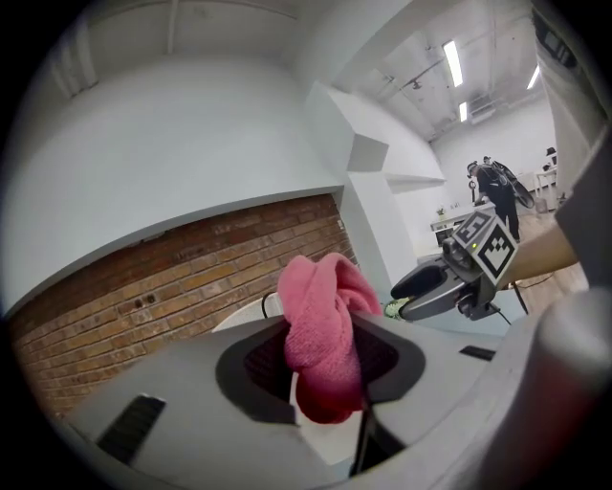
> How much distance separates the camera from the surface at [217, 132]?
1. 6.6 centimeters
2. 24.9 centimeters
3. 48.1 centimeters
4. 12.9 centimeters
3
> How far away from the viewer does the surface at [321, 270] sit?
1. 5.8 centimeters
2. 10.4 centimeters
2
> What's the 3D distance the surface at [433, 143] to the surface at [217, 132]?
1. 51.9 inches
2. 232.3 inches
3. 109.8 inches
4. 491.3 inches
2
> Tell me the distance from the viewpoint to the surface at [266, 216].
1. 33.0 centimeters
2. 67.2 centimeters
2
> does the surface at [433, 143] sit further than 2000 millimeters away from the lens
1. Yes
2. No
1
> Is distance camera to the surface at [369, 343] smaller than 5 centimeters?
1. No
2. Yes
1
